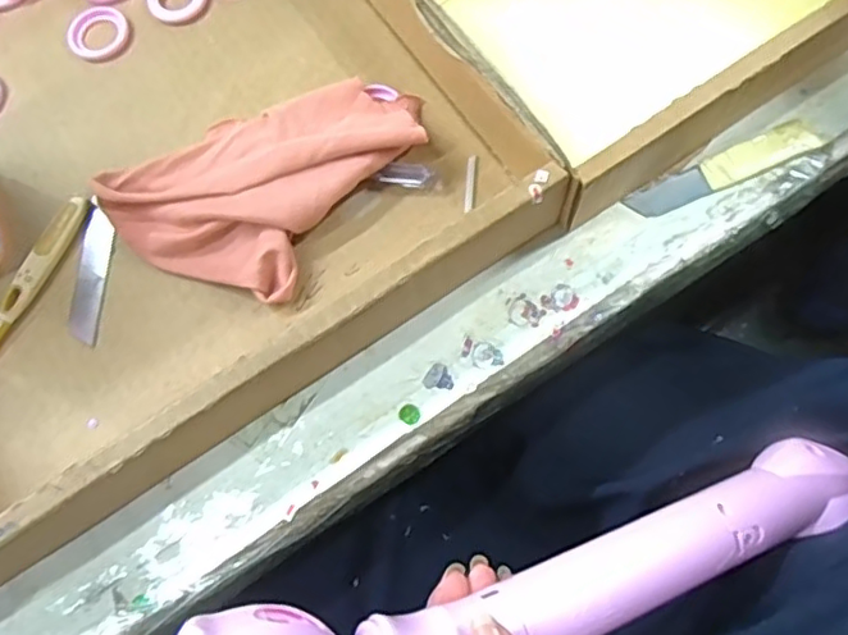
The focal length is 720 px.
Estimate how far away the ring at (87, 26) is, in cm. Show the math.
Endpoints: (66, 34), (130, 34)
Actual size ~ 4.1 cm
Apparent size = 130 - 66 = 64 px
Depth = focal length * actual size / apparent size = 720 * 4.1 / 64 = 46.1 cm
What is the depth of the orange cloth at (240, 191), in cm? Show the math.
Endpoints: (116, 232), (421, 103)
Actual size ~ 18.2 cm
Apparent size = sqrt((421 - 116)**2 + (232 - 103)**2) = 331 px
Depth = focal length * actual size / apparent size = 720 * 18.2 / 331 = 39.6 cm
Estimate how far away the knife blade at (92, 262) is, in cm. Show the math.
Endpoints: (103, 211), (79, 341)
Actual size ~ 7.4 cm
Apparent size = sqrt((103 - 79)**2 + (341 - 211)**2) = 132 px
Depth = focal length * actual size / apparent size = 720 * 7.4 / 132 = 40.4 cm
